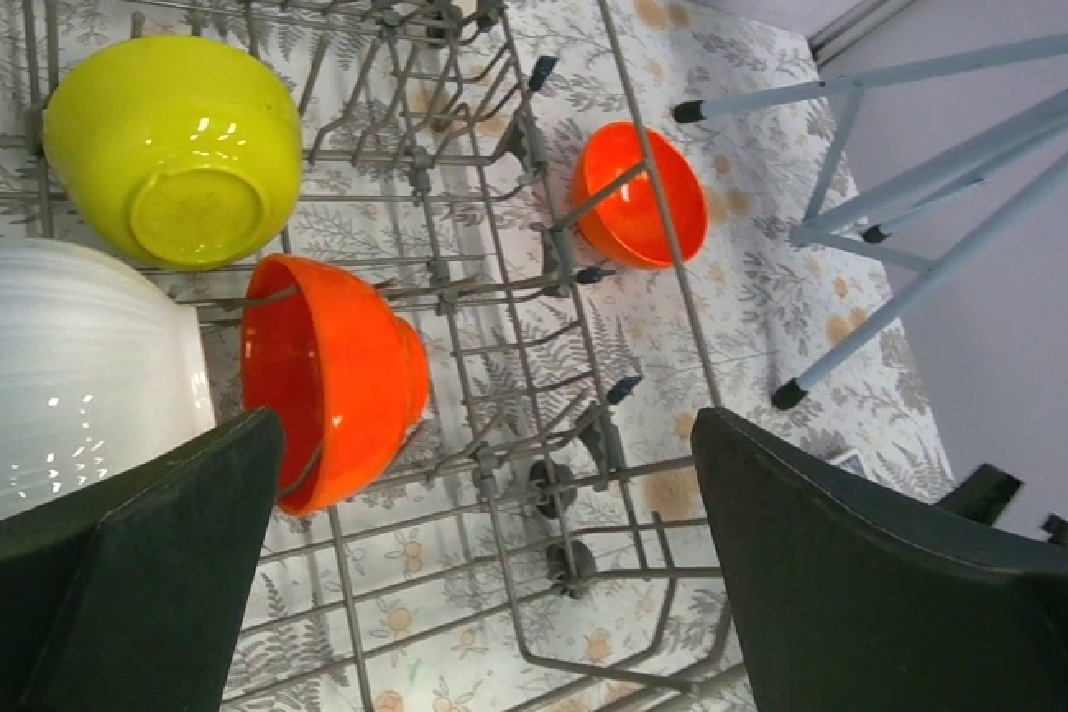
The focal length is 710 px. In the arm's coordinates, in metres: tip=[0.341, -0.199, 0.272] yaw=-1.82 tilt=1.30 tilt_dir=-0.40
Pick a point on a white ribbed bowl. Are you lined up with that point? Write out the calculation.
White ribbed bowl: at (73, 369)
Where the gripper would land if lowered vertically: (240, 528)
Error right in the picture ≈ -0.082 m
Error up in the picture ≈ 0.027 m
Picture right, in the arm's axes = (cos(yaw), sin(yaw)) = (cos(-1.82), sin(-1.82)) = (-0.247, -0.969)
Picture up, in the arm's axes = (-sin(yaw), cos(yaw)) = (0.969, -0.247)
Move = error right · picture right + error up · picture up = -0.082 · (-0.247, -0.969) + 0.027 · (0.969, -0.247) = (0.046, 0.073) m
Goal = tip + move = (0.341, -0.199) + (0.046, 0.073) = (0.387, -0.126) m
Length of the move = √(0.046² + 0.073²) = 0.086 m
Lined up (within 0.02 m)? 0.086 ≥ 0.02, so no
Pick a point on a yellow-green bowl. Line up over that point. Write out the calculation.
Yellow-green bowl: at (176, 145)
Where the gripper would land if lowered vertically: (240, 528)
Error right in the picture ≈ -0.067 m
Error up in the picture ≈ 0.135 m
Picture right, in the arm's axes = (cos(yaw), sin(yaw)) = (cos(-1.82), sin(-1.82)) = (-0.247, -0.969)
Picture up, in the arm's axes = (-sin(yaw), cos(yaw)) = (0.969, -0.247)
Move = error right · picture right + error up · picture up = -0.067 · (-0.247, -0.969) + 0.135 · (0.969, -0.247) = (0.147, 0.032) m
Goal = tip + move = (0.341, -0.199) + (0.147, 0.032) = (0.488, -0.167) m
Length of the move = √(0.147² + 0.032²) = 0.150 m
Lined up before moving (within 0.02 m)? 0.150 ≥ 0.02, so no
